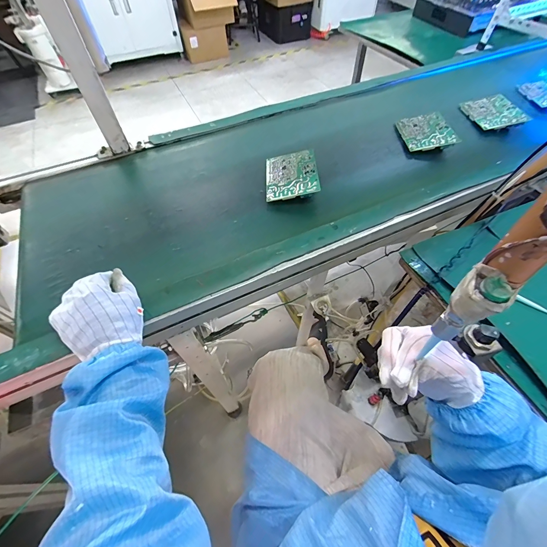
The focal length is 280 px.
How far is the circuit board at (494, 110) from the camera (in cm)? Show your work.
Endpoints: (459, 105), (530, 118)
Real size ≈ 18.0 cm
Apparent size = sqrt((530 - 459)^2 + (118 - 105)^2) = 72 px
Distance = focal length * real size / apparent size = 280 * 18.0 / 72 = 70.0 cm
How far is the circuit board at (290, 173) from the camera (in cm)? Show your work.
Endpoints: (265, 181), (317, 171)
Real size ≈ 10.5 cm
Apparent size = sqrt((317 - 265)^2 + (181 - 171)^2) = 53 px
Distance = focal length * real size / apparent size = 280 * 10.5 / 53 = 55.5 cm
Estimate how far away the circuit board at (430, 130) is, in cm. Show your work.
Endpoints: (401, 138), (451, 127)
Real size ≈ 11.6 cm
Apparent size = sqrt((451 - 401)^2 + (138 - 127)^2) = 51 px
Distance = focal length * real size / apparent size = 280 * 11.6 / 51 = 63.7 cm
